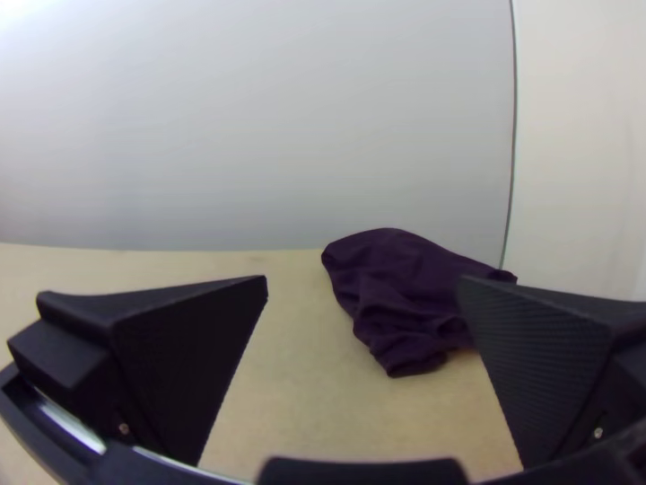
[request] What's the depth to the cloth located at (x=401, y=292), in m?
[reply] 0.317 m
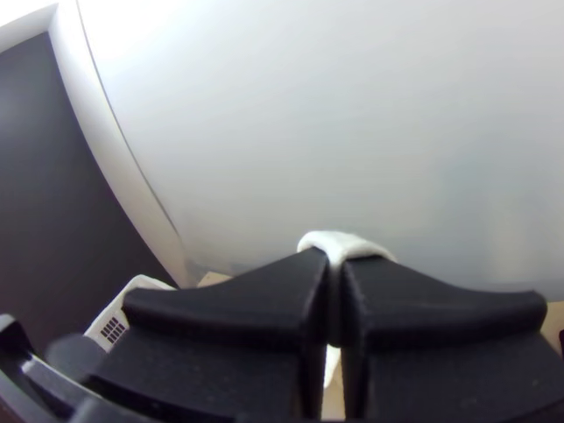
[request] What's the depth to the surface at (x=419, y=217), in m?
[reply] 0.608 m
